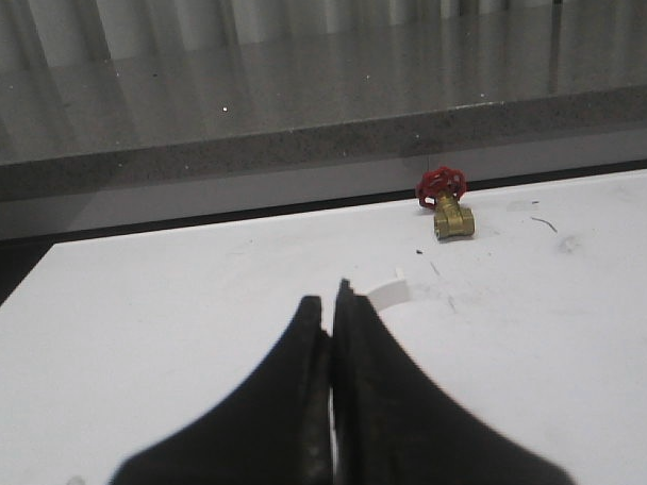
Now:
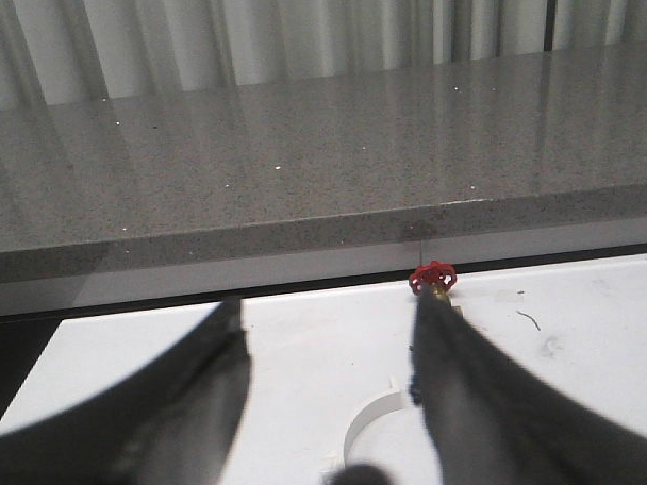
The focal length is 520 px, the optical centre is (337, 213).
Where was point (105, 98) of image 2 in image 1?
[107, 59]
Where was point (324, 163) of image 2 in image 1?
[326, 89]
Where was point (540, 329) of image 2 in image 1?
[556, 231]
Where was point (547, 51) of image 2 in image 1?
[557, 3]
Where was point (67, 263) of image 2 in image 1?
[58, 179]
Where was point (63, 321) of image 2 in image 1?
[54, 245]
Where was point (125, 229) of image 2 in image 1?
[117, 143]
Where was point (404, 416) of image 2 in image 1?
[410, 307]
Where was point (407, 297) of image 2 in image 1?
[413, 211]
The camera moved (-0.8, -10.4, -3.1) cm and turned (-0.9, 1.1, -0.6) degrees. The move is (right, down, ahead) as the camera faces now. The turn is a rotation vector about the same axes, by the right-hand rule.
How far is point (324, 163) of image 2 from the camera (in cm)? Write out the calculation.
Same point in image 1: (326, 89)
Lens distortion: small
With the camera's turn undone = (326, 89) rotated by (0.9, -1.1, 0.6) degrees = (317, 80)
Shift in y = 80 − 163 = -83 px
Pixels from centre = 80 − 213 = -133 px
Depth = (focal length × move down − pixels from centre × move ahead) ÷ shift = (520 × (-10.4) − (-133) × (-3.1)) ÷ (-83) = (-5408 − 412.3) ÷ (-83) = -5820.3 ÷ (-83) = 70.1 cm
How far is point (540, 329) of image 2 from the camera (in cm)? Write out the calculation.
Same point in image 1: (556, 231)
Lens distortion: small
With the camera's turn undone = (556, 231) rotated by (0.9, -1.1, 0.6) degrees = (544, 225)
Shift in y = 225 − 329 = -104 px
Pixels from centre = 225 − 213 = 12 px
Depth = (focal length × move down − pixels from centre × move ahead) ÷ shift = (520 × (-10.4) − 12 × (-3.1)) ÷ (-104) = (-5408 − (-37.2)) ÷ (-104) = -5370.8 ÷ (-104) = 51.6 cm
